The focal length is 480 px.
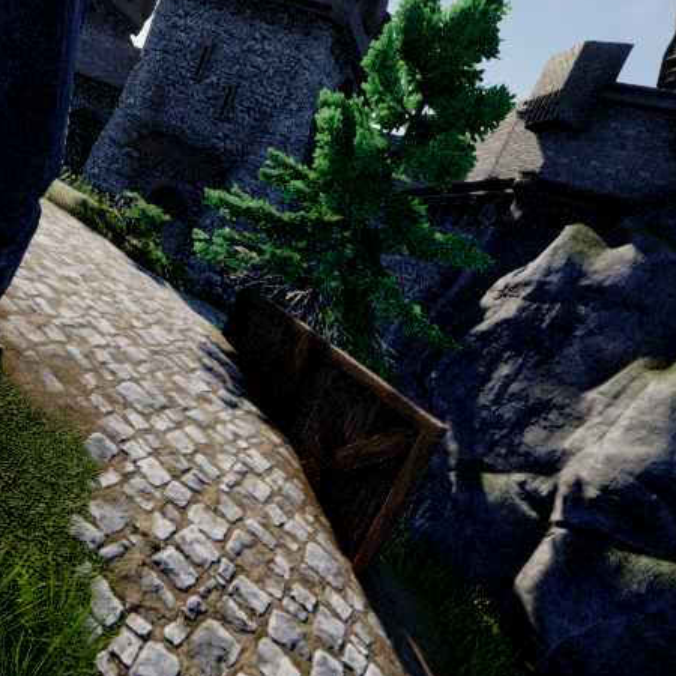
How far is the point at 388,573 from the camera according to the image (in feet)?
21.4

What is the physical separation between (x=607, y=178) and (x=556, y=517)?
867cm

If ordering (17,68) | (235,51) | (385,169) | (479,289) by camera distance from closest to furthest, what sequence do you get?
(17,68) → (385,169) → (479,289) → (235,51)

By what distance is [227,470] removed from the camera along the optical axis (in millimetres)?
5373

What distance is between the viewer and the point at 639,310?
1022 centimetres

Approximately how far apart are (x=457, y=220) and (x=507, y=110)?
24.7 ft

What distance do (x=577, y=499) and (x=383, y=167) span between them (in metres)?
7.46

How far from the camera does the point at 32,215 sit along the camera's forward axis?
3.23 metres

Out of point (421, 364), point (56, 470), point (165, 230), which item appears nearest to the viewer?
point (56, 470)

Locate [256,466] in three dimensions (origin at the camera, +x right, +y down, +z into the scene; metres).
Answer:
(-1.03, 1.59, 5.81)

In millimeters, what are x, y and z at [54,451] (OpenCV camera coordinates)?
(-2512, 1004, 3970)

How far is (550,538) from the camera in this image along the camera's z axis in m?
8.31

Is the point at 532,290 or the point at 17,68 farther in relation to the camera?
the point at 532,290

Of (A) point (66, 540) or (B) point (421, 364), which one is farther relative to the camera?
(B) point (421, 364)

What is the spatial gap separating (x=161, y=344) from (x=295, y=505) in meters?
3.29

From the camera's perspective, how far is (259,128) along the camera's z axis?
77.9 ft

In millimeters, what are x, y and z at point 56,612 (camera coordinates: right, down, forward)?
(-1867, 1815, 2946)

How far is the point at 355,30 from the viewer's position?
2430cm

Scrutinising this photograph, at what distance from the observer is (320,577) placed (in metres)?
4.82

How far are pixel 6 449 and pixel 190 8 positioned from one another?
27.8 meters

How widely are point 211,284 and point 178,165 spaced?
6371mm

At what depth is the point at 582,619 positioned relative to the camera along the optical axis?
7.54 m
